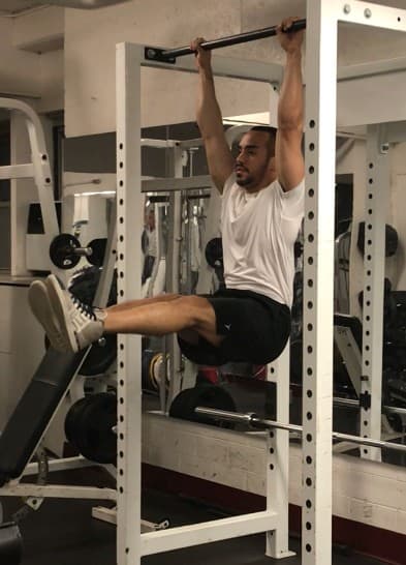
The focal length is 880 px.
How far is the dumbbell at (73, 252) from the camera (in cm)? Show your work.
Endpoints: (49, 249), (104, 256)
Real span ≈ 30.7 cm
Span in the image = √((104 − 49)² + (256 − 249)²) = 55 px
Depth = focal length × real span ÷ span in the image = 880 × 30.7 ÷ 55 = 491.2 cm
